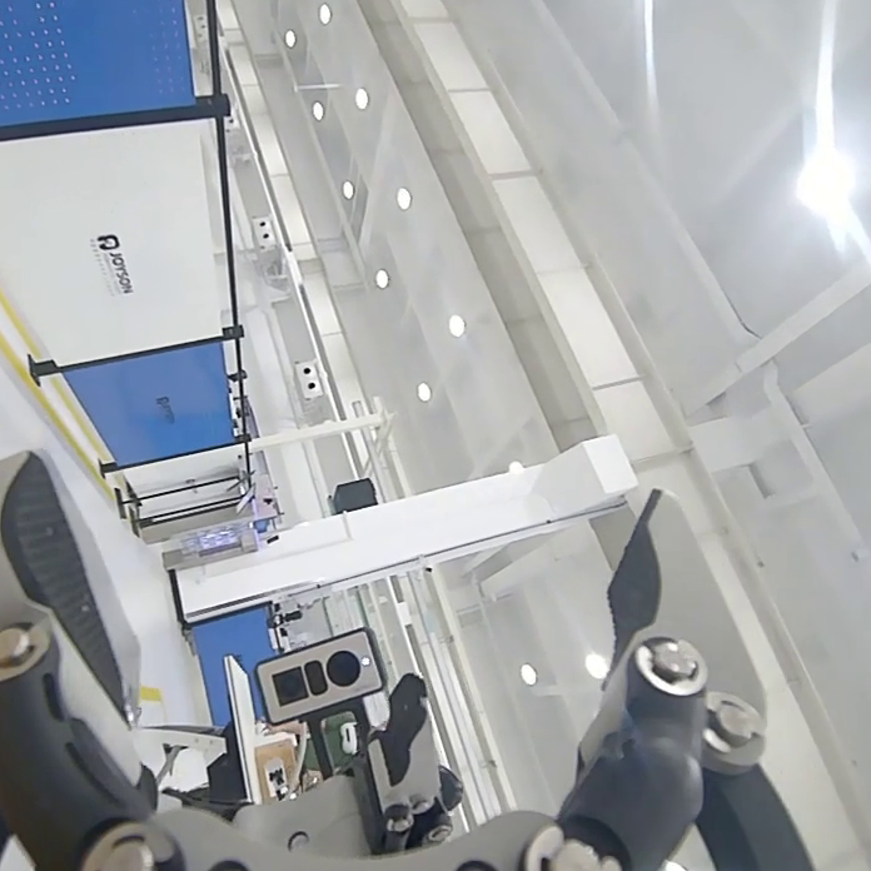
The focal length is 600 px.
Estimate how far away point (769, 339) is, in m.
6.70
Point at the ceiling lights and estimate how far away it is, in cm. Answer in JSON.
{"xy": [825, 178], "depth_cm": 580.4}
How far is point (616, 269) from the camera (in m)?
7.99
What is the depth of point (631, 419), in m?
7.50
